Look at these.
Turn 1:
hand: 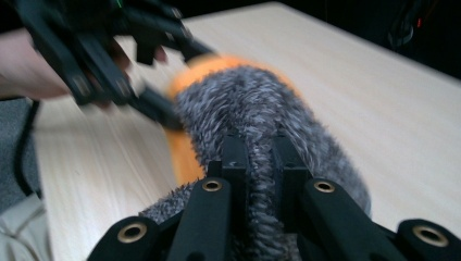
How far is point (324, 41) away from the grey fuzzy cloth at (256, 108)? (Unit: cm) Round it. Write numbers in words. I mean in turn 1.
forty-seven centimetres
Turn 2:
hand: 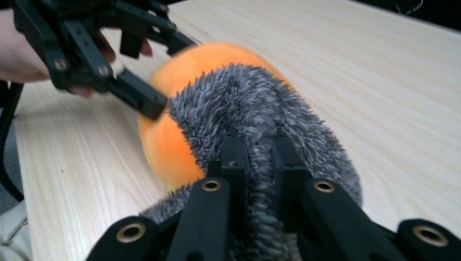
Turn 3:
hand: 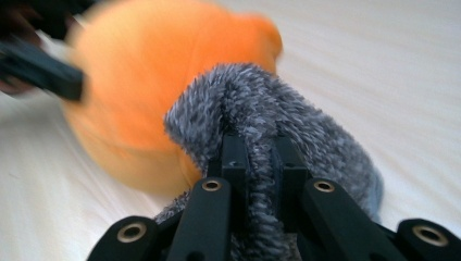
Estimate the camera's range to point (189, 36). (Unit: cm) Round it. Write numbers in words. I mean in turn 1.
nineteen centimetres
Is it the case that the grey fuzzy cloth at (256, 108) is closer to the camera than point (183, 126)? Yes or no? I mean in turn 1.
yes
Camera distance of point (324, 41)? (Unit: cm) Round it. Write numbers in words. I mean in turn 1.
fifty-one centimetres
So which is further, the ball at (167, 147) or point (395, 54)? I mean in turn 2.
point (395, 54)
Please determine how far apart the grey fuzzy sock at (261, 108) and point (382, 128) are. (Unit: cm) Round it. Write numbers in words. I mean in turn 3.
fourteen centimetres
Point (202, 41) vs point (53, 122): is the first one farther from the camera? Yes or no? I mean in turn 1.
yes
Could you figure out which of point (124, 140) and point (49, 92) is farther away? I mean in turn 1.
point (124, 140)
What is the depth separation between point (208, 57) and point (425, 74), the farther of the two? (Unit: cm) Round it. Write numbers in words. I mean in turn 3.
ten centimetres
